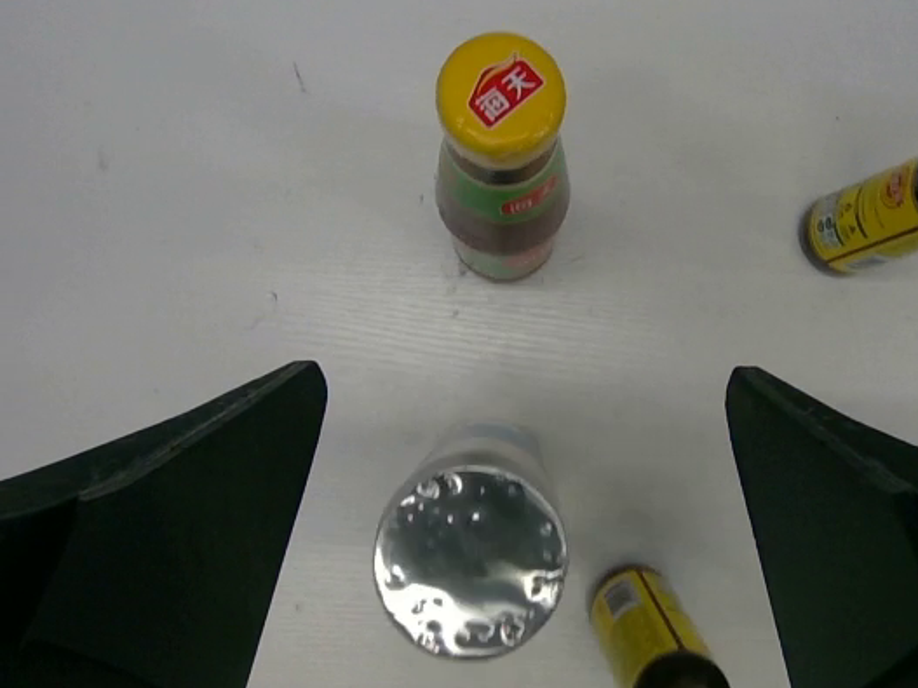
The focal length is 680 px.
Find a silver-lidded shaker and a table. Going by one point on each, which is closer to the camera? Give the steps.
Silver-lidded shaker: at (471, 561), depth ≈ 19.3 cm
Table: at (175, 134), depth ≈ 34.8 cm
Compare the depths: 19.3 < 34.8
Answer: silver-lidded shaker
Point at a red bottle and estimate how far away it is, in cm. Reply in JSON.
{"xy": [502, 204], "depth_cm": 21.5}
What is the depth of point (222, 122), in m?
0.35
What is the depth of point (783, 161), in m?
0.37
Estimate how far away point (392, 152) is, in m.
0.35
